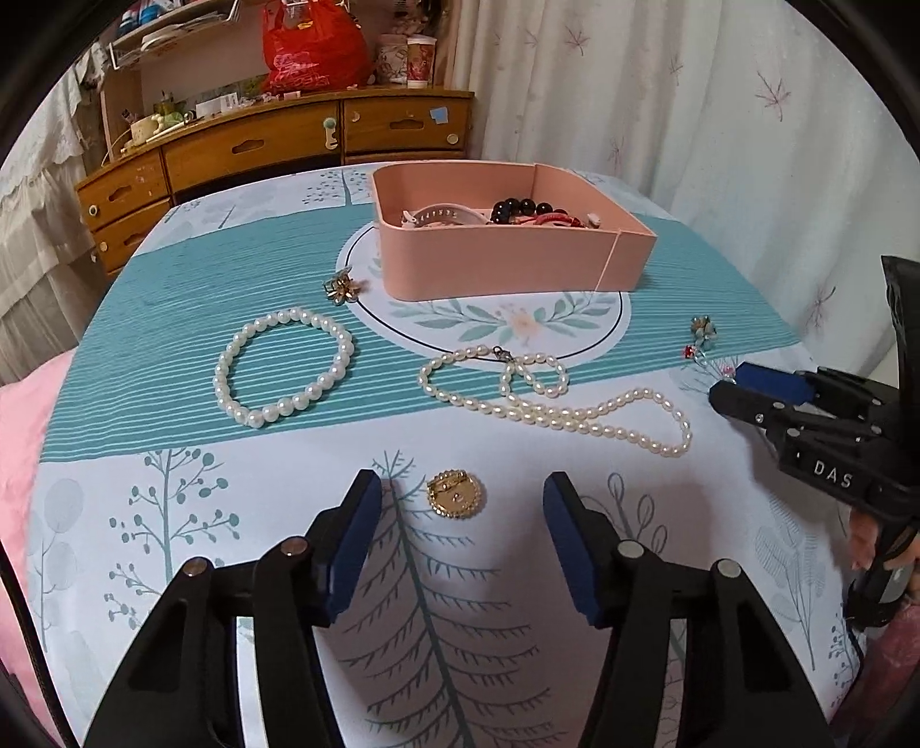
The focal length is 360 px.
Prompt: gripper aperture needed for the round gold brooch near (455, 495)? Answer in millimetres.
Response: 21 millimetres.

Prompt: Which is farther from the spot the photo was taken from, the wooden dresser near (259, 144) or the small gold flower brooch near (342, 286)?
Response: The wooden dresser.

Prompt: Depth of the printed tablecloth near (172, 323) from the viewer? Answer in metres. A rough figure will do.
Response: 0.17 metres.

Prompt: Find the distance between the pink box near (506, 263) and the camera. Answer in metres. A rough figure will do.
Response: 0.19 metres.

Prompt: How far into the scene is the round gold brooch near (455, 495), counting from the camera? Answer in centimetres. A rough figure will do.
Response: 13 centimetres.

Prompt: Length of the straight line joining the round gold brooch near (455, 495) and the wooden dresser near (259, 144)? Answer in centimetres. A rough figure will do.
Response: 96 centimetres.

